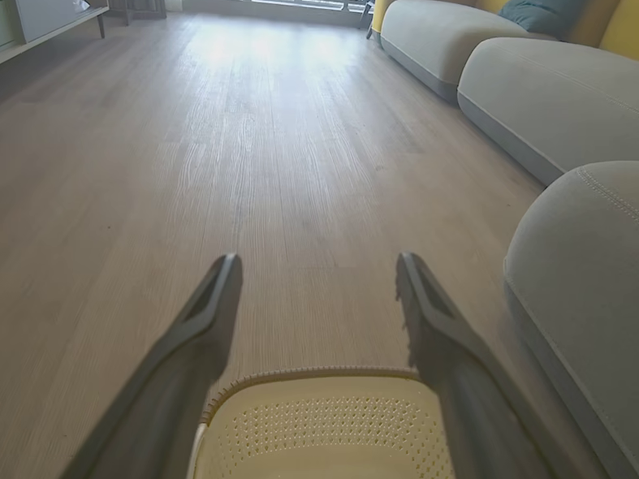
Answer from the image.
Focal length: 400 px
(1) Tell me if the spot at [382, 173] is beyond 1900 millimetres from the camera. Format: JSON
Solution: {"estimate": false}
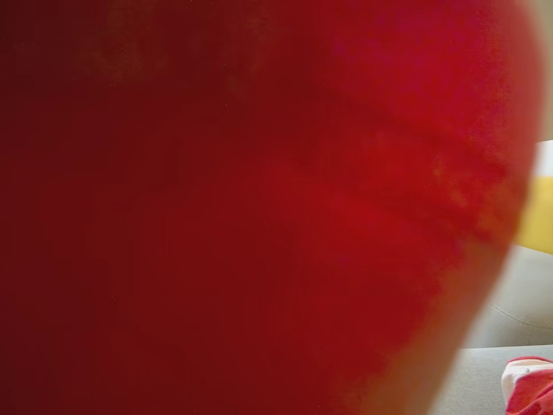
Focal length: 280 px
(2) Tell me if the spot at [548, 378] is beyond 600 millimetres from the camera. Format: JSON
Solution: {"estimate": false}
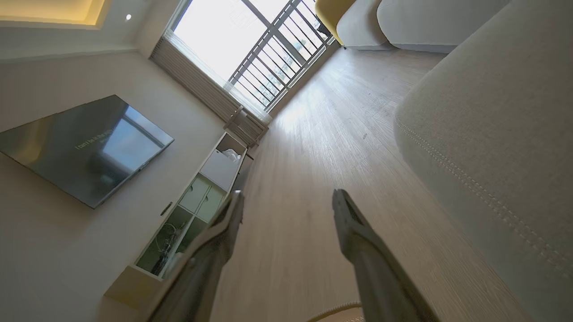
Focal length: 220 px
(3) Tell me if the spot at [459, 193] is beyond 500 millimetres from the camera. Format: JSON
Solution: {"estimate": false}
